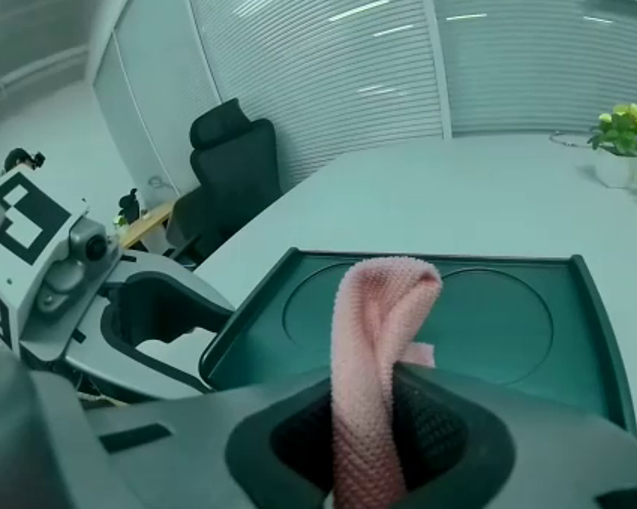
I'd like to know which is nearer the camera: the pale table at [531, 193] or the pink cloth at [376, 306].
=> the pink cloth
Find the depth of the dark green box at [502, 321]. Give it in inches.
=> around 3.6 in
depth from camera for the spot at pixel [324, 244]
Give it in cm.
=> around 35.2 cm
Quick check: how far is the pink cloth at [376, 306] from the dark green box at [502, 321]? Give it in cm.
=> around 7.3 cm
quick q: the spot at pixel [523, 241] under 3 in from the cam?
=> no
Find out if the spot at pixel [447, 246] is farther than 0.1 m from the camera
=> yes
